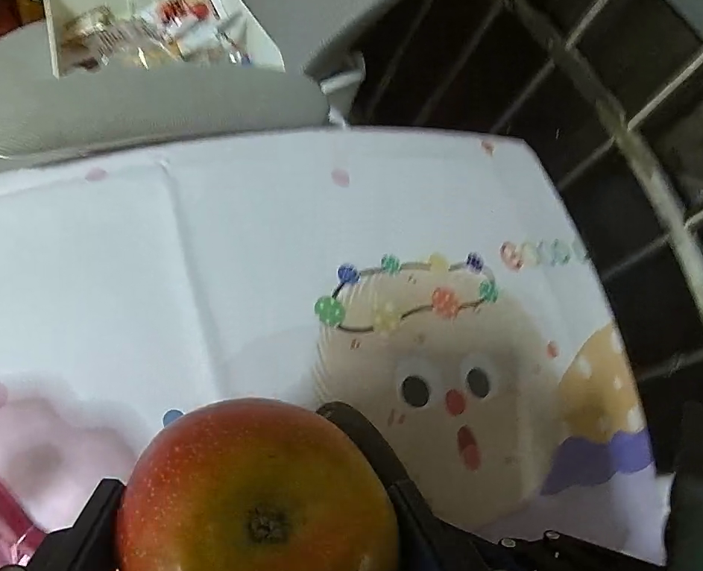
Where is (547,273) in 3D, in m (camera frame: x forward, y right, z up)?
(0.332, 0.151, 0.014)

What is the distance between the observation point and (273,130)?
0.294 meters

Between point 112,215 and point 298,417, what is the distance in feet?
0.608

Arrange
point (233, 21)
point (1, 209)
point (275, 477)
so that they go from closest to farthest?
point (275, 477) → point (1, 209) → point (233, 21)

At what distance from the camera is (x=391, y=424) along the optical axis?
0.232 meters

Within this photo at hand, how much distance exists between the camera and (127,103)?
0.239 metres

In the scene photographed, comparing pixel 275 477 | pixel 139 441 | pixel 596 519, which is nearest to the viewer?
pixel 275 477

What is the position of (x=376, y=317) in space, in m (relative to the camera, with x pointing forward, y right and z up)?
(0.256, 0.014, -0.017)

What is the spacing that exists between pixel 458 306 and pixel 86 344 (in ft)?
0.698

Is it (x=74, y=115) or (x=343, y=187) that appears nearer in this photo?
(x=74, y=115)

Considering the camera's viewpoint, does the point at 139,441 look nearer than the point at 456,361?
Yes

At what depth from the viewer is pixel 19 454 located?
0.518ft

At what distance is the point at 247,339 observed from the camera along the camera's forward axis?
0.732 ft

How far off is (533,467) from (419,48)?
63.4 cm

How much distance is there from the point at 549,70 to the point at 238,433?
1.821ft

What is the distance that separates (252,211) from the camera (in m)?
0.257

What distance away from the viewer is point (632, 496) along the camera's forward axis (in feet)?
0.937

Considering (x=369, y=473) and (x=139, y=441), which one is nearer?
(x=369, y=473)

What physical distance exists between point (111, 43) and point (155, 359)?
1.589 ft

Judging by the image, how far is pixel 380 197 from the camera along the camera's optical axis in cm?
29.7

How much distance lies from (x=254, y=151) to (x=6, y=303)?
6.71 inches

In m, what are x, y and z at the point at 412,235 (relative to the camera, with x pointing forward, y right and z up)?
(0.292, 0.039, 0.032)

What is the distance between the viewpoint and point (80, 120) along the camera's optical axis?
0.222 m
